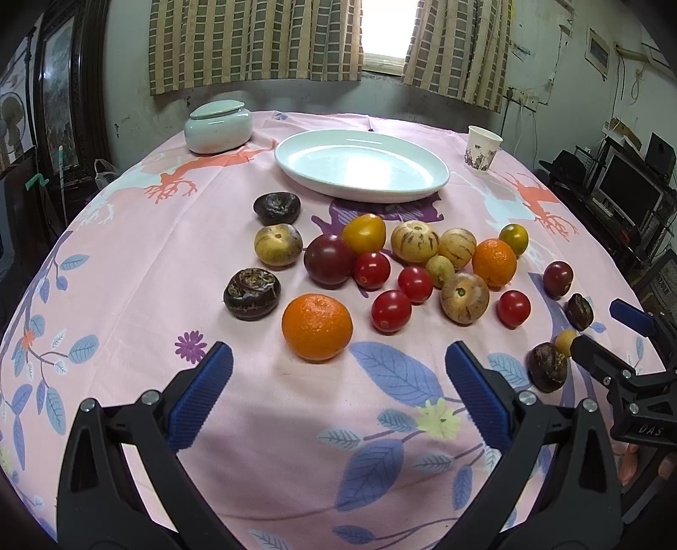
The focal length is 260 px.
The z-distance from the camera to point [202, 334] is 167 millimetres.
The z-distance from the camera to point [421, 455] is 116 millimetres.
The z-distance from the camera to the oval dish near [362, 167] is 371 millimetres.
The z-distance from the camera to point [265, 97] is 906 millimetres.
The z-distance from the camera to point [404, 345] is 179 millimetres.
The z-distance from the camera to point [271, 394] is 144 millimetres.
